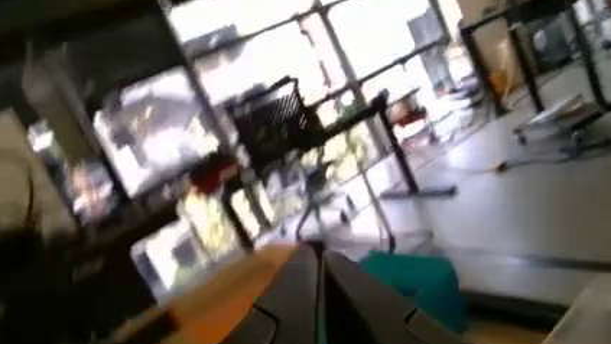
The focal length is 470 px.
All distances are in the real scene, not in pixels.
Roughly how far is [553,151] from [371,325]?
11.326 ft

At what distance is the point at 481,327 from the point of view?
42.7cm

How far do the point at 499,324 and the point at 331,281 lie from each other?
15.35 inches

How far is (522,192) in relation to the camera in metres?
2.780

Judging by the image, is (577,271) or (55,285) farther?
(577,271)

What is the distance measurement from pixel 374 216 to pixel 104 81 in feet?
7.308

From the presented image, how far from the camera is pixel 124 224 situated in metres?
1.126

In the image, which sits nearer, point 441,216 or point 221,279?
point 221,279

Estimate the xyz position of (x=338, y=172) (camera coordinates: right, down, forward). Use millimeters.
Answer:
(273, 9, 3959)

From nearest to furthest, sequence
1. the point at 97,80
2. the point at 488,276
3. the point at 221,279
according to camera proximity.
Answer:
the point at 221,279
the point at 488,276
the point at 97,80

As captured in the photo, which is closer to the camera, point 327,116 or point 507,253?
point 507,253

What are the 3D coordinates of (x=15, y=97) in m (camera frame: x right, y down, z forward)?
(-1.988, -0.509, 3.114)

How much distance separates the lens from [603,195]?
2.342 m

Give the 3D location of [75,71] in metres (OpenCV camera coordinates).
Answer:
(-1.656, -0.722, 3.311)

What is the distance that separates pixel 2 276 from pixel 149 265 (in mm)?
3199

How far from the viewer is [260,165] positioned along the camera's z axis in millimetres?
2519

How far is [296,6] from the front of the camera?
13.638ft

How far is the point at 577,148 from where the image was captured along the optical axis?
300.1 cm

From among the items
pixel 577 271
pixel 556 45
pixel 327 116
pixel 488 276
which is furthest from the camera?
pixel 556 45

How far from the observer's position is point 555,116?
334.0cm

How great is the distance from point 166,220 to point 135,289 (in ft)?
7.894

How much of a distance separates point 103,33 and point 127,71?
1.019 ft

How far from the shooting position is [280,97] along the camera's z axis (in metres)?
2.586
